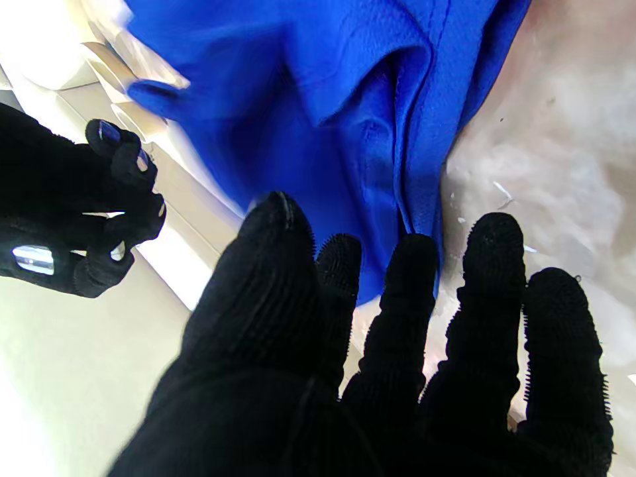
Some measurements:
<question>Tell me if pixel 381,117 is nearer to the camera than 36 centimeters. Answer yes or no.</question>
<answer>yes</answer>
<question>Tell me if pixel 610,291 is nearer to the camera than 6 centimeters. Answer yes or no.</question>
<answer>no</answer>
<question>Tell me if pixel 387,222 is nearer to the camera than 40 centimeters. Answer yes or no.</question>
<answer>yes</answer>
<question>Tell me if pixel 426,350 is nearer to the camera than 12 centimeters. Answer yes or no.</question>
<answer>no</answer>
